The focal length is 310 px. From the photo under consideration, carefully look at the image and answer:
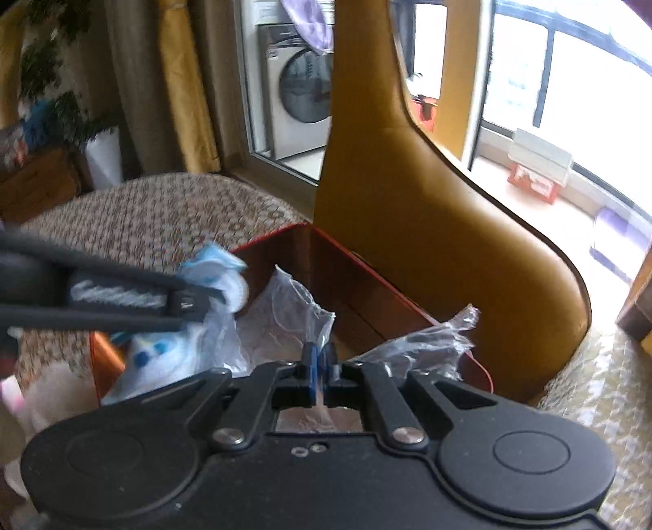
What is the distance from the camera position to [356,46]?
0.42 metres

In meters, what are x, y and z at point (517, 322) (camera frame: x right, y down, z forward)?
(0.288, 0.063, 0.372)

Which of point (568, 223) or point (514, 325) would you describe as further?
point (568, 223)

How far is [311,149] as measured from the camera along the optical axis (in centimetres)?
169.3

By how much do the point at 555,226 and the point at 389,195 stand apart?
1.33 m

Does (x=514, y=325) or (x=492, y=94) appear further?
(x=492, y=94)

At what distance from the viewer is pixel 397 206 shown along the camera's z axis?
1.611 feet

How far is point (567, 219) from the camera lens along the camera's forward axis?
126.6 centimetres

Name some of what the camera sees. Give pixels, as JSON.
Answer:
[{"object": "thin clear plastic bag", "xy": [285, 321]}]

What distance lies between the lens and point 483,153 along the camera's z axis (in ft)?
5.72

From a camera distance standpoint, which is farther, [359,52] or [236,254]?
[359,52]

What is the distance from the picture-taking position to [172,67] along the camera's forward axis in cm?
100.4

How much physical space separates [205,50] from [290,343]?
1.46 meters

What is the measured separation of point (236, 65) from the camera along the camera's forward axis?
108.3cm

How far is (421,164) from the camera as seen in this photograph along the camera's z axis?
0.46 m

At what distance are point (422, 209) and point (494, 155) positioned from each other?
175.4 cm

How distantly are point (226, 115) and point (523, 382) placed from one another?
1.52 metres

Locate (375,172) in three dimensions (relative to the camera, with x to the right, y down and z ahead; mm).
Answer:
(99, -188, 511)
